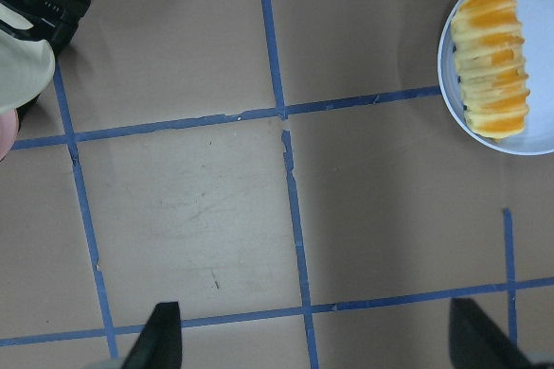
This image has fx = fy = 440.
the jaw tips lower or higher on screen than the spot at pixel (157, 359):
higher
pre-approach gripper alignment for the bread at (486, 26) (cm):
18.5 to the right, then 14.9 up
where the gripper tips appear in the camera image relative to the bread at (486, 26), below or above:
below
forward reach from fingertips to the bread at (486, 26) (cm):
27.9
